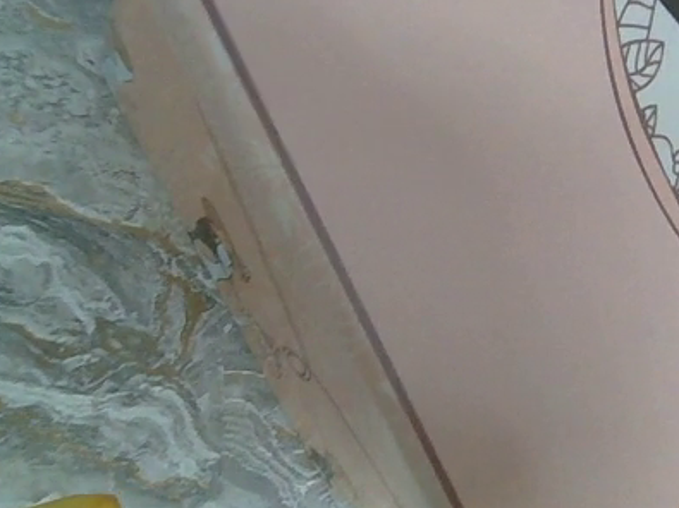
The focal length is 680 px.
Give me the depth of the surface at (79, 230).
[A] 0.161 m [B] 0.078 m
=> [A] 0.161 m
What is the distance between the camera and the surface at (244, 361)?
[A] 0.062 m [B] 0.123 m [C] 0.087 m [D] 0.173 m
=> [D] 0.173 m
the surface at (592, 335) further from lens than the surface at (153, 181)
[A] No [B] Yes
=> [A] No
